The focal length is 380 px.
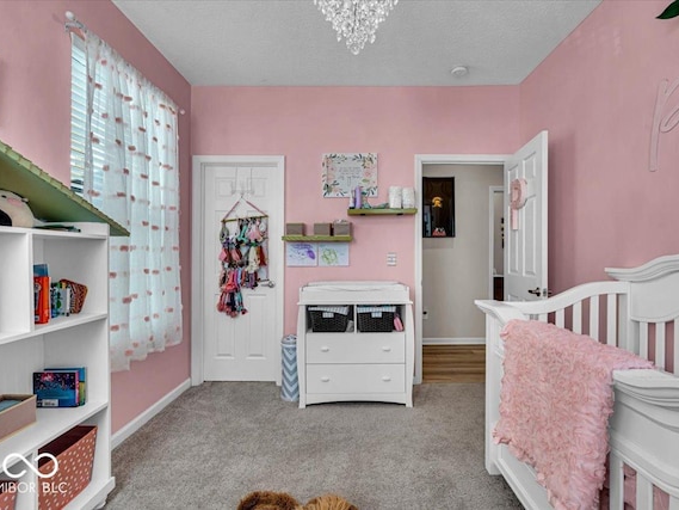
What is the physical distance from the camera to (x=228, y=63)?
9.38 ft

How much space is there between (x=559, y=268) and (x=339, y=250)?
5.42 feet

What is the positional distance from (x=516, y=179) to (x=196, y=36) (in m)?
2.39

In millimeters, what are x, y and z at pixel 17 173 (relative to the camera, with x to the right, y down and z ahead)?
(-1088, -275, 1323)

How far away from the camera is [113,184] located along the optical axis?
82.1 inches

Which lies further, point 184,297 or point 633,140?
point 184,297

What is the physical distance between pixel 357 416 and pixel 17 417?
70.4 inches

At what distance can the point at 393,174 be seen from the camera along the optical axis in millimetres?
3194

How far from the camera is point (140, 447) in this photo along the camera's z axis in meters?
2.18

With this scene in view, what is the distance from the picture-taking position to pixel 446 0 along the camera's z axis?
207 cm

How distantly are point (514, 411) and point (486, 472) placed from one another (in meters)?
0.72

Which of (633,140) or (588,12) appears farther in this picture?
(588,12)

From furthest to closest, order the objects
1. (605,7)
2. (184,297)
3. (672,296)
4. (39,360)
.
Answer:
(184,297)
(605,7)
(39,360)
(672,296)

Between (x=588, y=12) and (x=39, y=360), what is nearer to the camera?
(x=39, y=360)

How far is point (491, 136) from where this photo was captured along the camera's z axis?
10.4ft

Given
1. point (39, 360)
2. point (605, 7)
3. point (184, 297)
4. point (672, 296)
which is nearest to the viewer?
point (672, 296)

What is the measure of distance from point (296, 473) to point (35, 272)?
1.45 metres

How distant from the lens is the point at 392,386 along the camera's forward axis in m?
2.69

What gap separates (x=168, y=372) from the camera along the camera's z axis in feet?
9.36

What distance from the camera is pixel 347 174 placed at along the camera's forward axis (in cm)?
319

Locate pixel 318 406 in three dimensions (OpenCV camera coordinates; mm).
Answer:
(-150, 1088, 2710)

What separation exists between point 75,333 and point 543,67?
3.30 m

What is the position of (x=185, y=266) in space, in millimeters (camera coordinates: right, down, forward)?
(-1257, 98, 3145)
